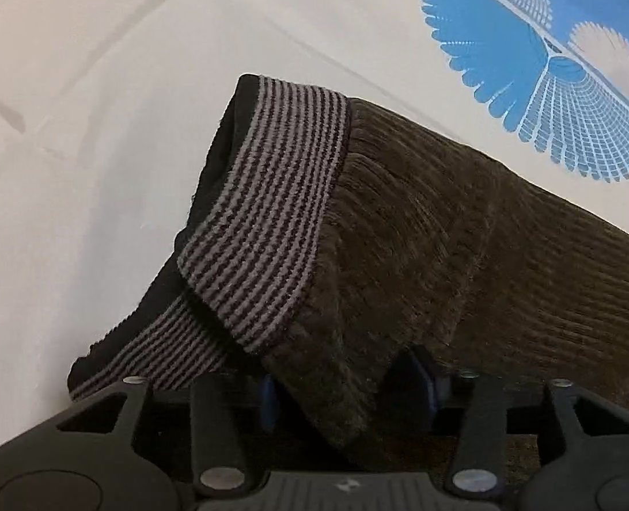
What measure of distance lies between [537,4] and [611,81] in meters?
0.112

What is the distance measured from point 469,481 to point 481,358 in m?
0.102

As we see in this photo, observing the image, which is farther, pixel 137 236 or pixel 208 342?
pixel 137 236

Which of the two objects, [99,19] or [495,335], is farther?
[99,19]

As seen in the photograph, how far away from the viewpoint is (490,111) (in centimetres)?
27.1

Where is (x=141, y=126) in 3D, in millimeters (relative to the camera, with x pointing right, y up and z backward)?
(-93, 68, -207)

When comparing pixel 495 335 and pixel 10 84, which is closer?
pixel 495 335

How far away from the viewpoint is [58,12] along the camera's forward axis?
8.45 inches

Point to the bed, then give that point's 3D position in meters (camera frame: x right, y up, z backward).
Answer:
(76, 39), at (-0.152, 0.133, -0.212)

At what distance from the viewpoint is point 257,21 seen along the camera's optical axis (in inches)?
9.62

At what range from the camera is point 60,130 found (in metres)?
0.195

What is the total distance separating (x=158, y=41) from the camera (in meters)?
0.224

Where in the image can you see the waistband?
[272, 206]

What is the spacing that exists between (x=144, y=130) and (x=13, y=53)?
4.84 inches

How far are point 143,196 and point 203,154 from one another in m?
0.038

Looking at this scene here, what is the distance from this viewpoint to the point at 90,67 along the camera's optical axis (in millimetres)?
209

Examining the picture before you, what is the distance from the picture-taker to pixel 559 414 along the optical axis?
0.073 m

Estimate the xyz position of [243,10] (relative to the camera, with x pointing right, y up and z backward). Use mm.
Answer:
(-49, 160, -244)

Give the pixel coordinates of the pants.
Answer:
(508, 258)

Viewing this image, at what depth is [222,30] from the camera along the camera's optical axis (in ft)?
0.775
